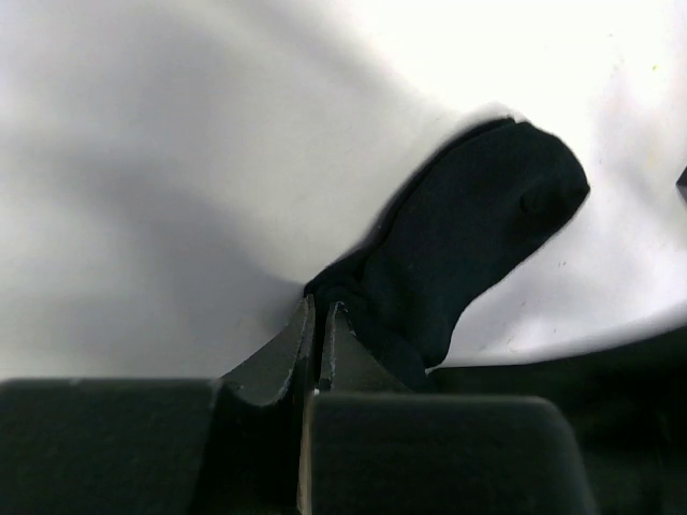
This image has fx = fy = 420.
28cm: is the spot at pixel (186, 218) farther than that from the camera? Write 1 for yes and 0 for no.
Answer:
0
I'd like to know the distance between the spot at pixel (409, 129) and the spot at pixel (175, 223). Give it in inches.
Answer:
It comes to 3.4in.
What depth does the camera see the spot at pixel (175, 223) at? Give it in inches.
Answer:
It's roughly 4.6in from the lens.
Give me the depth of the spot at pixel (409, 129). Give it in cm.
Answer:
It's about 15.0cm away.
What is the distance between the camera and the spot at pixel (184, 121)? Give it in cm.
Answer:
10.7cm.
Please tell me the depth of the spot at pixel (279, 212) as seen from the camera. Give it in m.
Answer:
Roughly 0.135m from the viewpoint.
